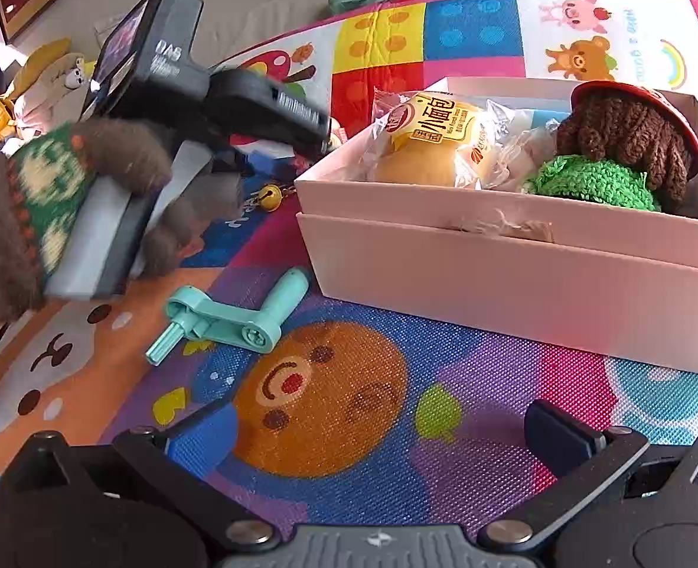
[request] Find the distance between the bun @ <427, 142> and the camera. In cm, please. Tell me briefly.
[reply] The depth is 18.7 centimeters.
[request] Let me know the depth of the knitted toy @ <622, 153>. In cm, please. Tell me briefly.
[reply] That's 15.4 centimeters.
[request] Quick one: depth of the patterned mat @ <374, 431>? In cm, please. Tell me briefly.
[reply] The patterned mat @ <374, 431> sits about 16.0 centimeters away.
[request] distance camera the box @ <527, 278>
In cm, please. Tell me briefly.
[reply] The box @ <527, 278> sits about 15.5 centimeters away.
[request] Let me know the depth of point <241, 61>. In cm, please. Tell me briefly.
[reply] 50.2 centimeters or so.
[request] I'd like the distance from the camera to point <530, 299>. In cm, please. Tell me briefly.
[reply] Around 16.0 centimeters.
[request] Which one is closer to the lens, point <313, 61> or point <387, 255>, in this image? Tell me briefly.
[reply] Point <387, 255>, it seems.
